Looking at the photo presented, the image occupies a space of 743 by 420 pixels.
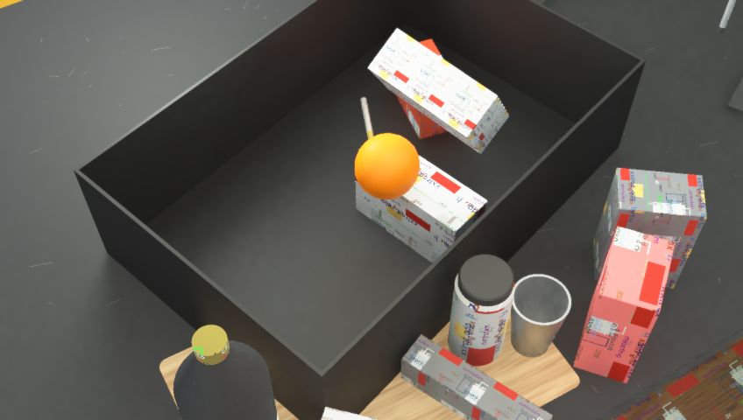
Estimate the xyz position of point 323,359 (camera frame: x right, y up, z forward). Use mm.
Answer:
(-57, -180, 1122)

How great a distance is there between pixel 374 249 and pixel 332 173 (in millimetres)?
142

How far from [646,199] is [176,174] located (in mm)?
599

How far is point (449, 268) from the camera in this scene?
104.2cm

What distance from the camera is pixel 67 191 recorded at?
128.4cm

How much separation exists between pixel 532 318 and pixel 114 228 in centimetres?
51.9

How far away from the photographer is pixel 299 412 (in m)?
1.058

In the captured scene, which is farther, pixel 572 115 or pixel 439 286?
pixel 572 115

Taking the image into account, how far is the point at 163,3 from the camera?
1.521m

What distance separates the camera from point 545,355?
3.697 ft

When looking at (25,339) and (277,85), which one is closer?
(25,339)

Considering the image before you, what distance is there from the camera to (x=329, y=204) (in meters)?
1.264

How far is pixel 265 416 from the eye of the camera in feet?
2.816

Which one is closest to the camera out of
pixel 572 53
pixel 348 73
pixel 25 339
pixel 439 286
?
pixel 439 286

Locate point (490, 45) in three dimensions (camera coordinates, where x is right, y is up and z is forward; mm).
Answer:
(175, 244, 1375)

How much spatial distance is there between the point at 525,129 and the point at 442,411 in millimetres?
459

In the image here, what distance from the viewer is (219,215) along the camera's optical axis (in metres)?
1.253
